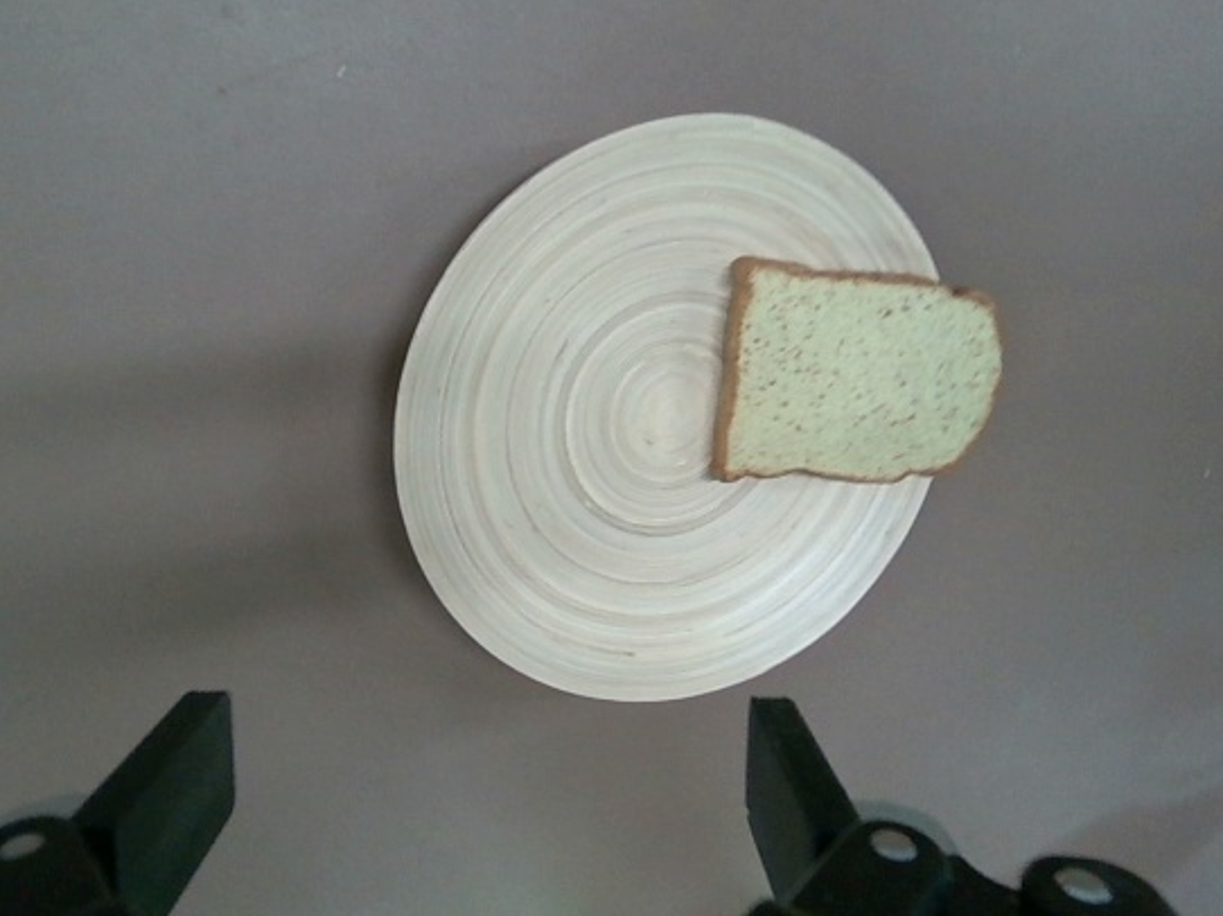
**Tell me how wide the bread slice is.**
141mm wide.

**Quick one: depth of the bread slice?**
Somewhere near 444mm.

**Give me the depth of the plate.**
Approximately 449mm.

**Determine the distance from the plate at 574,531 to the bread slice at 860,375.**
About 166mm.

